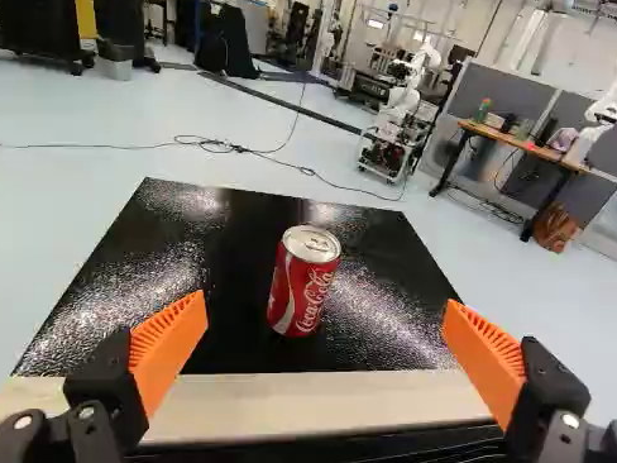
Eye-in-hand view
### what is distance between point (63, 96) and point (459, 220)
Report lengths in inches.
147.0

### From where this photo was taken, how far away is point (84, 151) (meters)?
2.119

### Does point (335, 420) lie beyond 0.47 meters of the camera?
No

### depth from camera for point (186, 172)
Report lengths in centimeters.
218.3

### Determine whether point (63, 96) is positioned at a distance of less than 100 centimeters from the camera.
No

